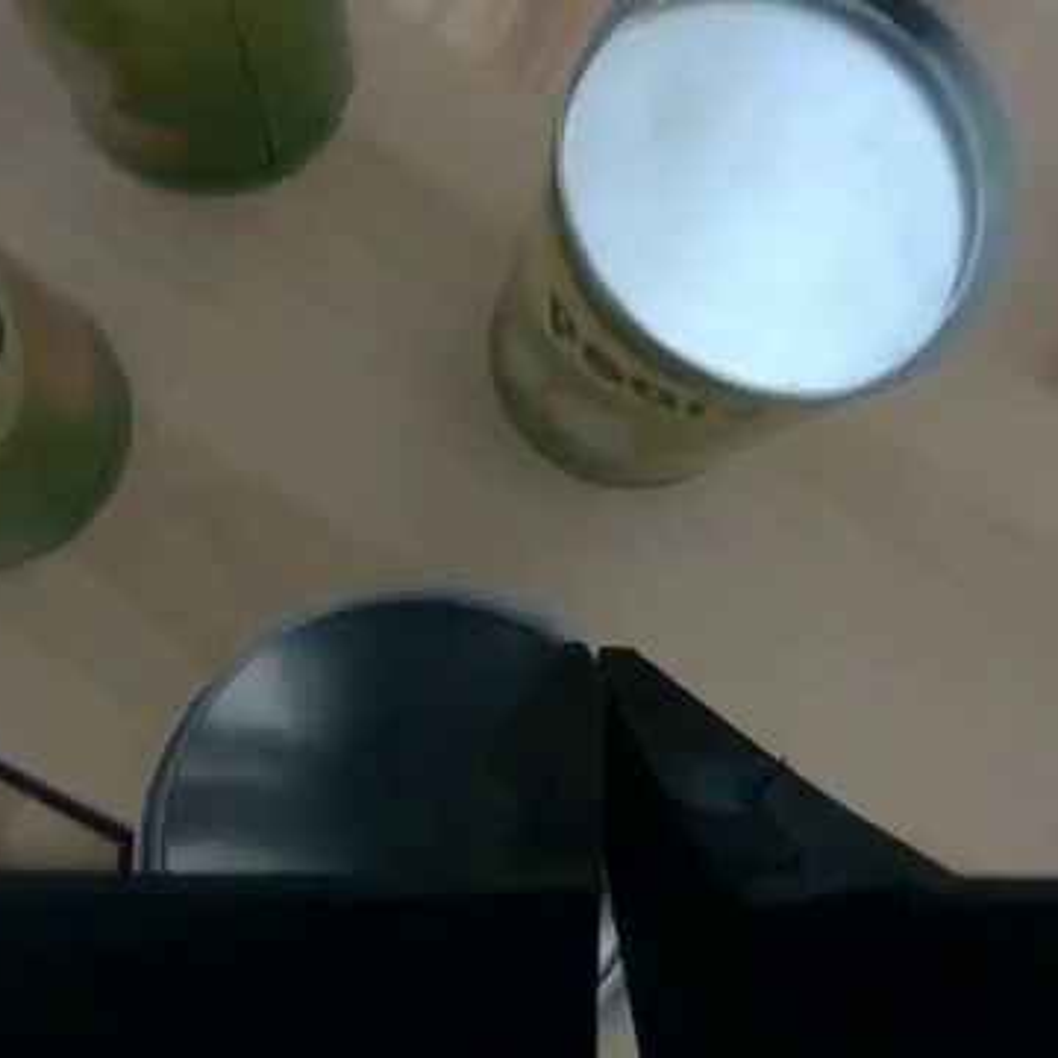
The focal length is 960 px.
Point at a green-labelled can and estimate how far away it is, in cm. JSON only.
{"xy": [207, 83], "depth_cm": 17.7}
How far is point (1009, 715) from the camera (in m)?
0.24
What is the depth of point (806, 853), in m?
0.06
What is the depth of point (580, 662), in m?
0.10
